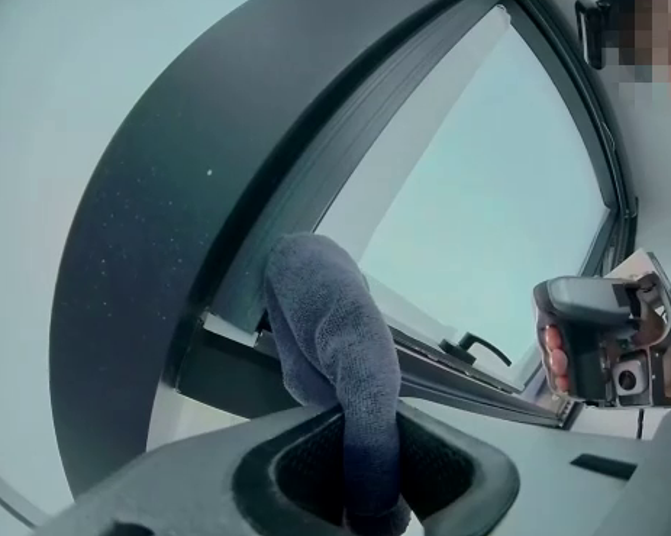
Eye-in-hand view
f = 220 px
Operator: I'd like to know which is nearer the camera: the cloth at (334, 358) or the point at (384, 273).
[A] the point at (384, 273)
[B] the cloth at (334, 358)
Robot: B
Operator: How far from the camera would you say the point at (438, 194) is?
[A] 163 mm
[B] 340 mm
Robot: B
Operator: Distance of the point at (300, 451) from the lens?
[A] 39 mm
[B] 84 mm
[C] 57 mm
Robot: C
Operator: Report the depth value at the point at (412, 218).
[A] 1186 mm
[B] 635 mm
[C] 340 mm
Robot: C
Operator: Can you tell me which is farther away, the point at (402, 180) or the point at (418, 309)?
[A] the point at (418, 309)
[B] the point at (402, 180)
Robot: A
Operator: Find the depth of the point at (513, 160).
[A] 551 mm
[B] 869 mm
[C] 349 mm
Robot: C
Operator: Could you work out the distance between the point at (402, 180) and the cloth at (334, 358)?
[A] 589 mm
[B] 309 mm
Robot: B
